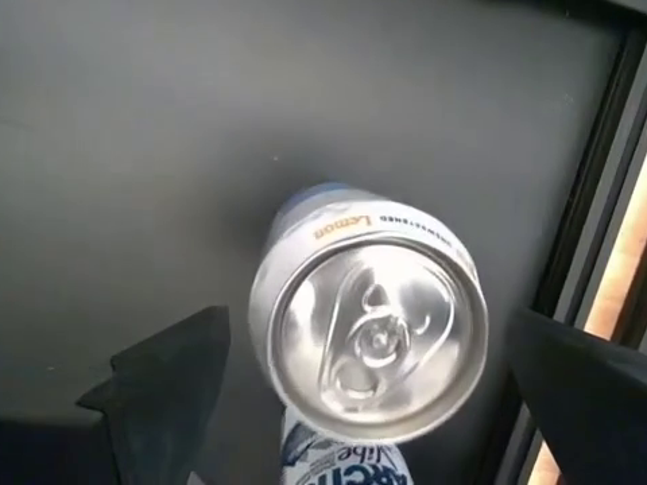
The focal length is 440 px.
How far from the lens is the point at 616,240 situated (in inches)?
9.50

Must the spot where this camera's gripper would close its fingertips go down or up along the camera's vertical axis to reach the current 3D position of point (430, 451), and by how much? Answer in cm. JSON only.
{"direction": "down", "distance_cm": 10.3}

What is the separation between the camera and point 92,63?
201 millimetres

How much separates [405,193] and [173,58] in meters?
0.13

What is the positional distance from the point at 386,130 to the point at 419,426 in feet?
0.49

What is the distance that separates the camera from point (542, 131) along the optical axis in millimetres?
225

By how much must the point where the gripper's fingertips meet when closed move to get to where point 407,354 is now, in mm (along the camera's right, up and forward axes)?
(9, -9, 0)

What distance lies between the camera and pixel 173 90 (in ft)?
0.68

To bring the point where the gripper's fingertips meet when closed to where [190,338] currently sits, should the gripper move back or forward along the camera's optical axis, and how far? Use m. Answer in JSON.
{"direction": "back", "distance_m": 0.025}

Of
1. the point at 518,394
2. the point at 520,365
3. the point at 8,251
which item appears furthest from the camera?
the point at 518,394

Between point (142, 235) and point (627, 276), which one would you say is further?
point (627, 276)

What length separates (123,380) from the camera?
2.61 inches

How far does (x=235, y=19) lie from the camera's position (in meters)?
0.20

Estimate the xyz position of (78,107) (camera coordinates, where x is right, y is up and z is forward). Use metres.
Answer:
(-0.114, 0.063, 0.203)

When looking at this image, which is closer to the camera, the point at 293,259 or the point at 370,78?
the point at 293,259

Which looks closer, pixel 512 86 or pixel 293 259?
pixel 293 259

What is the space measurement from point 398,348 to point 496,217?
148mm

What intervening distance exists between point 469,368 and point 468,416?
0.16 metres

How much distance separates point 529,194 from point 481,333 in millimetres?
146

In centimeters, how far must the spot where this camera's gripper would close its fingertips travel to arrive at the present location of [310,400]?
2.6

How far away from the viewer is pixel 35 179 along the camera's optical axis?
20.7cm

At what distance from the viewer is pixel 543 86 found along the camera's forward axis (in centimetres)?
22.1

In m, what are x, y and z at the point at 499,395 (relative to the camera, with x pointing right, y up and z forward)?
(0.102, -0.089, 0.249)

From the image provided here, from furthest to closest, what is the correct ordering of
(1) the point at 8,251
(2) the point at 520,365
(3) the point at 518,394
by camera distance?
1. (3) the point at 518,394
2. (1) the point at 8,251
3. (2) the point at 520,365

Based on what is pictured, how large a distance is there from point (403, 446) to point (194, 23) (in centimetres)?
24.8

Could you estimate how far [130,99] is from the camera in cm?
20.4

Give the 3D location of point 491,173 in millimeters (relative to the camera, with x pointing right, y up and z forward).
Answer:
(88, 36, 226)
